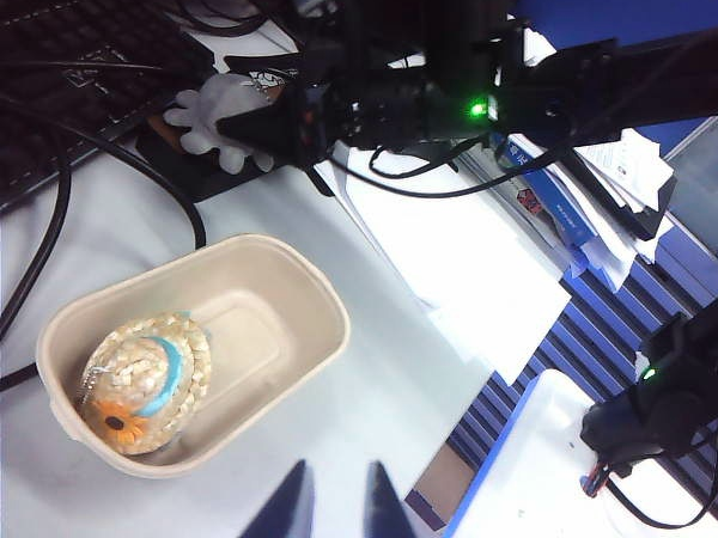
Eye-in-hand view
[request] Does the box at (288, 311) lie on the left-hand or right-hand side of the gripper? Return JSON.
[reply] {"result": "left"}
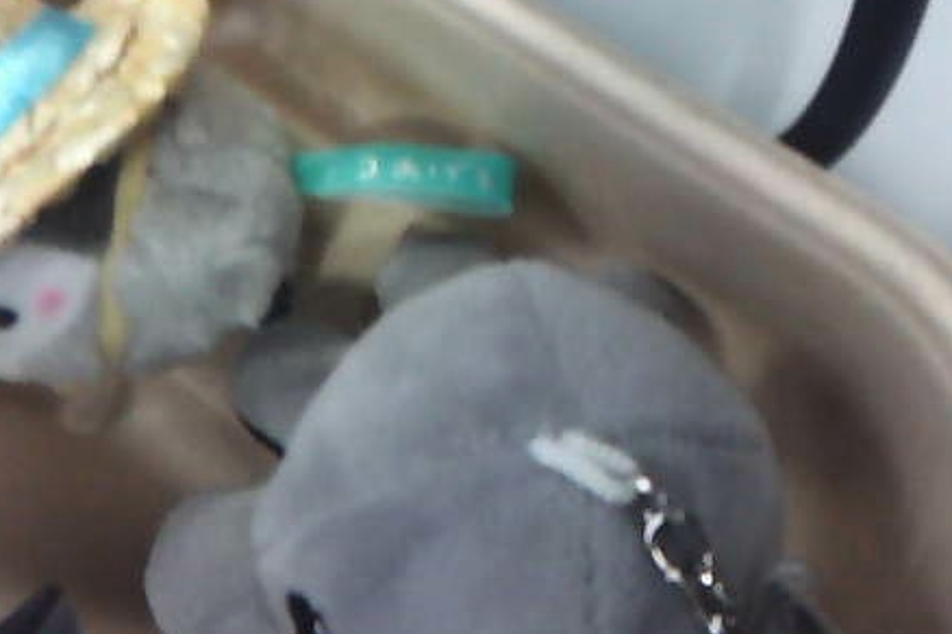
[request] Does the off-white paper lunch box at (929, 346) lie on the left-hand or right-hand side of the gripper? Return JSON.
[reply] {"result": "right"}
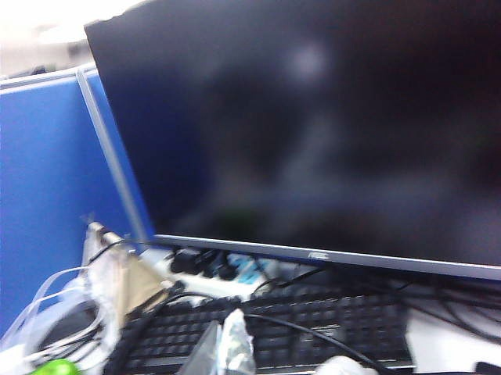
[request] Does the monitor at (313, 126) lie on the left-hand or right-hand side of the gripper? Return JSON.
[reply] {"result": "right"}
